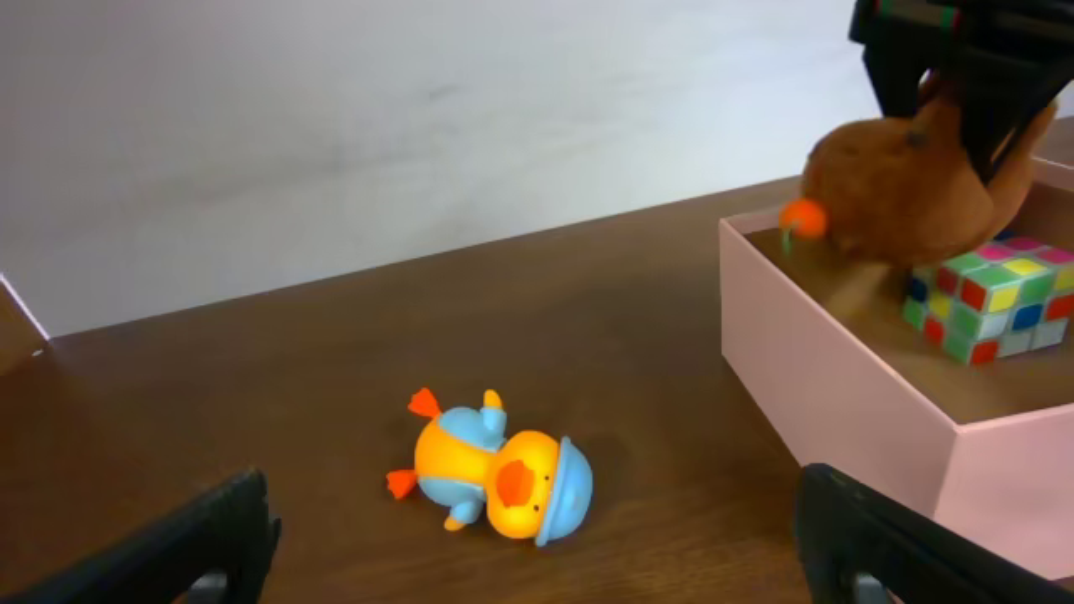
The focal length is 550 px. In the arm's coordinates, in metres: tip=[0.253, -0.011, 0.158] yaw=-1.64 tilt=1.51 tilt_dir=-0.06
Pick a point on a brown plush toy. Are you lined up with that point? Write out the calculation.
Brown plush toy: pixel (888, 192)
Where the gripper would land if lowered vertically: below the picture
Error right in the picture ≈ 0.156 m
Error up in the picture ≈ 0.172 m
Picture right, in the arm's axes = (cos(yaw), sin(yaw)) = (cos(-1.64), sin(-1.64)) = (-0.069, -0.998)
Picture up, in the arm's axes = (-sin(yaw), cos(yaw)) = (0.998, -0.069)
Move = error right * picture right + error up * picture up = 0.156 * (-0.069, -0.998) + 0.172 * (0.998, -0.069) = (0.161, -0.168) m
New position = tip + move = (0.253, -0.011) + (0.161, -0.168) = (0.414, -0.179) m
Length of the move = sqrt(0.161^2 + (-0.168)^2) = 0.233 m
Lined up (within 0.02 m)? 0.233 >= 0.02, so no
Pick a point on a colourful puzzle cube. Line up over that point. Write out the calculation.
Colourful puzzle cube: pixel (990, 301)
Where the gripper would land if lowered vertically: below the picture
Error right in the picture ≈ 0.233 m
Error up in the picture ≈ 0.195 m
Picture right, in the arm's axes = (cos(yaw), sin(yaw)) = (cos(-1.64), sin(-1.64)) = (-0.069, -0.998)
Picture up, in the arm's axes = (-sin(yaw), cos(yaw)) = (0.998, -0.069)
Move = error right * picture right + error up * picture up = 0.233 * (-0.069, -0.998) + 0.195 * (0.998, -0.069) = (0.179, -0.246) m
New position = tip + move = (0.253, -0.011) + (0.179, -0.246) = (0.432, -0.257) m
Length of the move = sqrt(0.179^2 + (-0.246)^2) = 0.304 m
Already lined up (within 0.02 m)? 0.304 >= 0.02, so no
